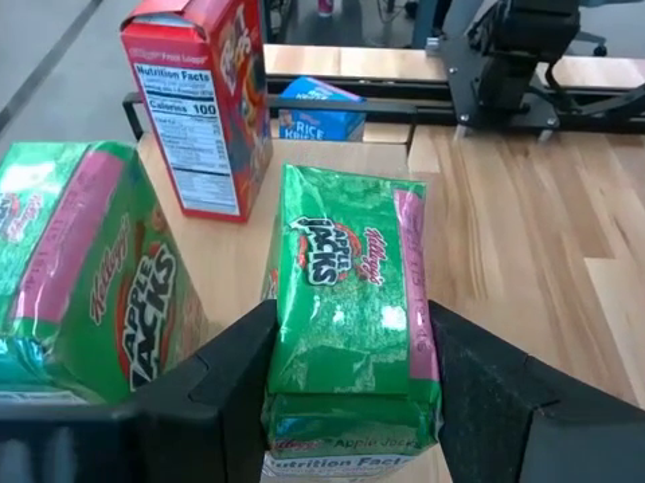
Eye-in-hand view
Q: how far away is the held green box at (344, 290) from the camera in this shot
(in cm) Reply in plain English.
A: The distance from the camera to the held green box at (344, 290) is 9.4 centimeters.
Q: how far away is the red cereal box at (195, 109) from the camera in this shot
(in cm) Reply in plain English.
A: The distance from the camera to the red cereal box at (195, 109) is 20.5 centimeters.
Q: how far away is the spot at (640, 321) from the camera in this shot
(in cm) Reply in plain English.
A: The distance from the camera to the spot at (640, 321) is 40.3 centimeters.
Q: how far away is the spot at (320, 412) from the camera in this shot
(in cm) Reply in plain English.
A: The distance from the camera to the spot at (320, 412) is 8.3 centimeters.
